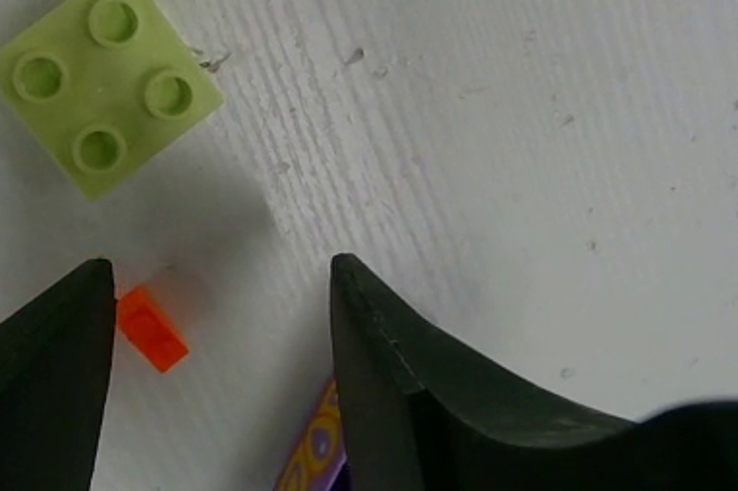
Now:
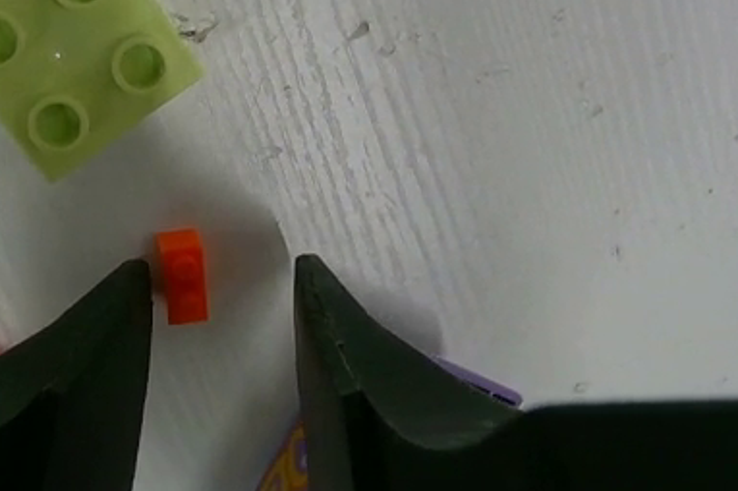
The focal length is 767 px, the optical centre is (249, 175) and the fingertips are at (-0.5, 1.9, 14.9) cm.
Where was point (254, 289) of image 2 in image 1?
[269, 294]
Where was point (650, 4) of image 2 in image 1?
[609, 23]
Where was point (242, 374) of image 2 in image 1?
[262, 373]
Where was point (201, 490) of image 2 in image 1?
[228, 482]
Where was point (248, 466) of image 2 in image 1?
[271, 457]
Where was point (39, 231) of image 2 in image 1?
[76, 247]
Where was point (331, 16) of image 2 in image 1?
[329, 45]
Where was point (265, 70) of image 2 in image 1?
[273, 95]
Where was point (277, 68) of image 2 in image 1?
[283, 93]
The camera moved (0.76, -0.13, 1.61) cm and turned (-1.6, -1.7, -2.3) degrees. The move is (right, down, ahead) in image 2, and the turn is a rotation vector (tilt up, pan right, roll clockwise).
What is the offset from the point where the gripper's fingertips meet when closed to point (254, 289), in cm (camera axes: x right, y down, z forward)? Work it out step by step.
Same point in image 1: (269, 294)
Lens distortion: small
With the camera's turn undone = (269, 294) rotated by (1.6, 1.7, 2.3) degrees = (287, 273)
Shift in x = 287 − 254 = 33 px
Pixels from centre = 287 − 249 = 38 px
Depth = (focal length × move right − pixels from centre × move ahead) / shift = (767 × 0.76 − 38 × 1.61) / 33 = (582.92 − 61.18) / 33 = 521.74 / 33 = 15.8 cm
Right of the camera = (x − centre x) × depth / focal length = (254 − 249) × 15.8 / 767 = 0.1 cm
Down from the camera = (y − centre y) × depth / focal length = (289 − 175) × 15.8 / 767 = 2.3 cm
From the fingertips = (right, down, depth) − fingertips = (0.1, 2.3, 15.8) − (-0.5, 1.9, 14.9) = (0.6, 0.4, 0.9) cm
Between the fingers? yes
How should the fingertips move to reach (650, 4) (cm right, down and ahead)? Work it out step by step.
Same point in image 1: (609, 23)
Lens distortion: small, but the parallax is too slight for a reliable depth
Estimated depth ≈ 16.0 cm
Right of the camera = (x − centre x) × depth / focal length = (650 − 249) × 16.0 / 767 = 8.4 cm
Down from the camera = (y − centre y) × depth / focal length = (4 − 175) × 16.0 / 767 = -3.6 cm
From the fingertips = (right, down, depth) − fingertips = (8.4, -3.6, 16.0) − (-0.5, 1.9, 14.9) = (8.9, -5.5, 1.1) cm
Between the fingers? no
